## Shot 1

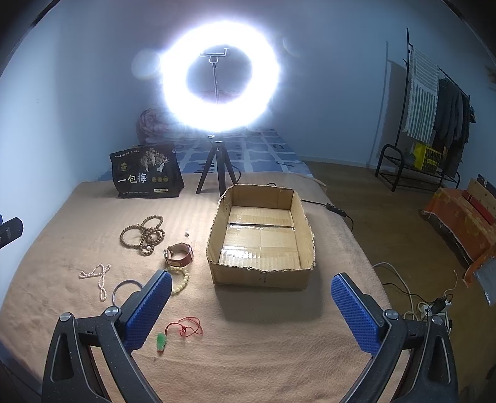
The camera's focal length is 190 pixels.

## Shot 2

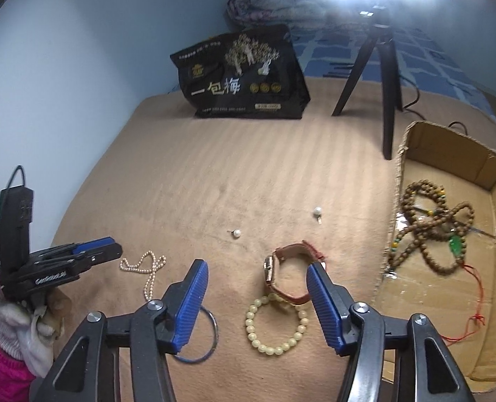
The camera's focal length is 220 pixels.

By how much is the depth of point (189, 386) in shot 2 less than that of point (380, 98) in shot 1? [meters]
1.301 m
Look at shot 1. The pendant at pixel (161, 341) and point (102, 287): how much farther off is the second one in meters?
0.058 m
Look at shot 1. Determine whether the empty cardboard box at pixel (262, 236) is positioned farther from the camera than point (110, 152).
no
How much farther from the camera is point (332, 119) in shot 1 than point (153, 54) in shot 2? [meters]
1.092 m
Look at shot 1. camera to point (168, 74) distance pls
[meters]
0.368 m
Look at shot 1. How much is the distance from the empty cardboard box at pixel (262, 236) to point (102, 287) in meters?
0.359 m
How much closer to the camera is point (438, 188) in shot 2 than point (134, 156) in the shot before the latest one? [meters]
0.320 m
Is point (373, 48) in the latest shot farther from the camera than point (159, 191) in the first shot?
no
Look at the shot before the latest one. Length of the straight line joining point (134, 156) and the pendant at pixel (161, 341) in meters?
0.508 m
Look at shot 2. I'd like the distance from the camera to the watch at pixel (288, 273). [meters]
0.205 m
